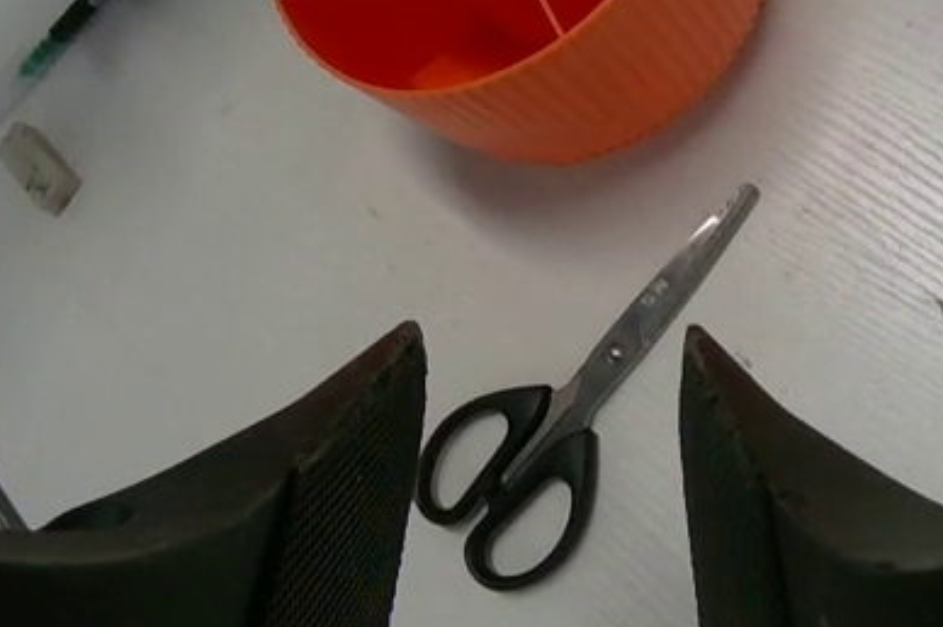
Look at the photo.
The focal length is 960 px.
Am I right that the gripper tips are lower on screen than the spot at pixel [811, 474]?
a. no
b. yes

a

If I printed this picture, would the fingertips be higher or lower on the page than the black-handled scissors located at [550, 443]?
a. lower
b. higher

b

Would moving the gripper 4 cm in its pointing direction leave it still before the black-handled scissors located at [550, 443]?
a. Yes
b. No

a

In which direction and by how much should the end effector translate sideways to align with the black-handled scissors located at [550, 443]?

0.8 cm left

